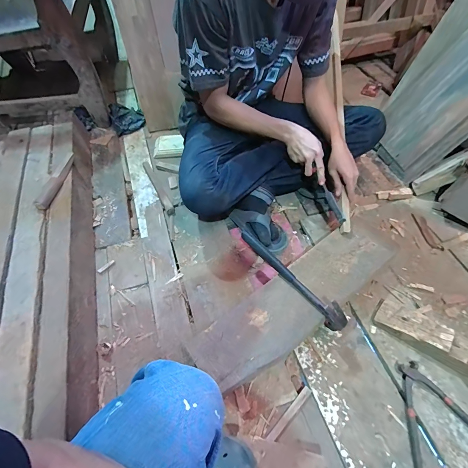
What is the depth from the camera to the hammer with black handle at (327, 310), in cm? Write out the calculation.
Edge pixels: (245, 231), (341, 330)
Real span across the view ≈ 32.5 cm
Apparent span = √((341 − 245)² + (330 − 231)²) = 138 px
Focal length ≈ 290 px
Distance from the camera = focal length × real span / apparent span = 290 × 32.5 / 138 = 68.3 cm
